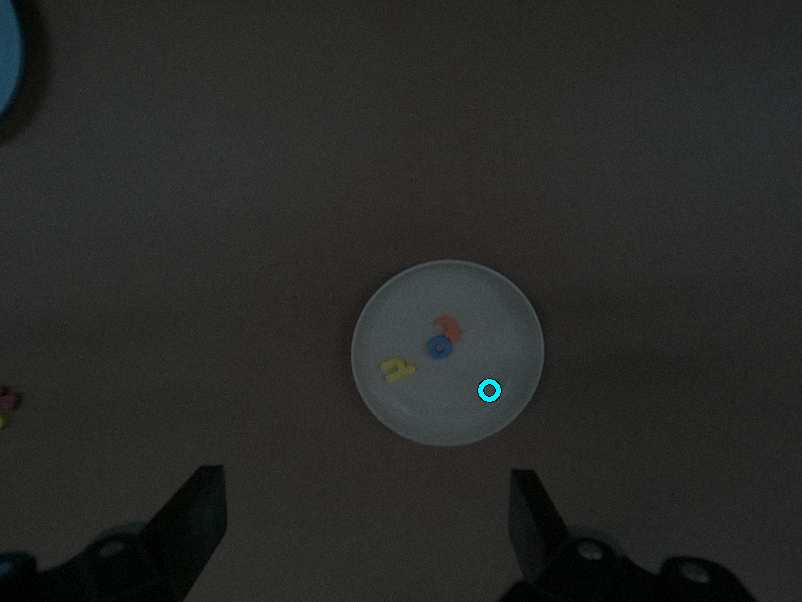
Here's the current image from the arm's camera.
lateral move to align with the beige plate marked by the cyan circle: Right 10.6 cm
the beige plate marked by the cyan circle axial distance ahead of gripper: 35.5 cm
